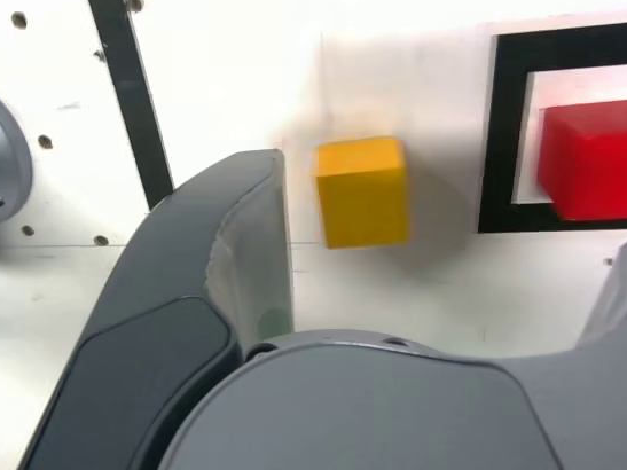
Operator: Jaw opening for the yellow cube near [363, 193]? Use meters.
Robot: Around 0.041 m across.
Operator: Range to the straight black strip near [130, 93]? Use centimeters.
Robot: That's 23.9 cm.
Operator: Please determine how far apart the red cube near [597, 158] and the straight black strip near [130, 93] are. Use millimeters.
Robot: Estimated: 221 mm.
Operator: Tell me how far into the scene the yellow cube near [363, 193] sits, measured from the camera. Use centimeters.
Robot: Maybe 20.4 cm.
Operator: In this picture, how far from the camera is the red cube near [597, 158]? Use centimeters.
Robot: That's 18.0 cm.
